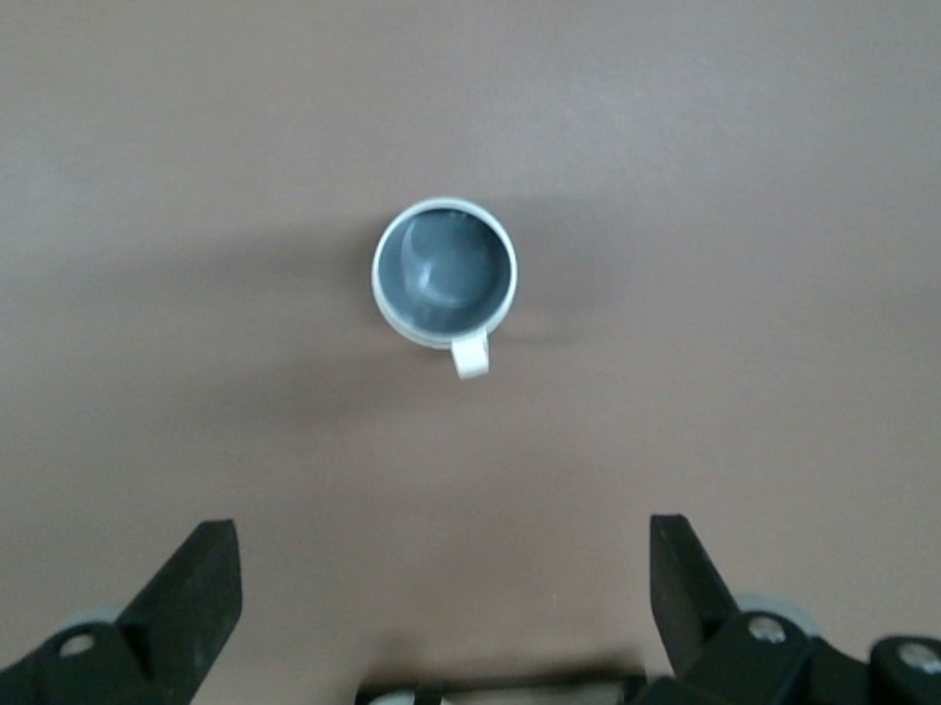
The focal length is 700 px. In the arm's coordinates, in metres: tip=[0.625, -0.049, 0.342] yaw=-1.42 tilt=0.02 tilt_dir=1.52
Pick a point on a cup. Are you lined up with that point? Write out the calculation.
Cup: at (446, 274)
Going straight down, the gripper lands at: (478, 322)
Error right in the image ~ -0.024 m
Error up in the image ~ 0.024 m
Image right, in the arm's axes = (cos(yaw), sin(yaw)) = (cos(-1.42), sin(-1.42)) = (0.150, -0.989)
Image up, in the arm's axes = (-sin(yaw), cos(yaw)) = (0.989, 0.150)
Move = error right * image right + error up * image up = -0.024 * (0.150, -0.989) + 0.024 * (0.989, 0.150) = (0.020, 0.027) m
Goal = tip + move = (0.625, -0.049) + (0.020, 0.027) = (0.645, -0.022) m
Distance to move = sqrt(0.020**2 + 0.027**2) = 0.034 m
Lined up (within 0.02 m)? 0.034 >= 0.02, so no
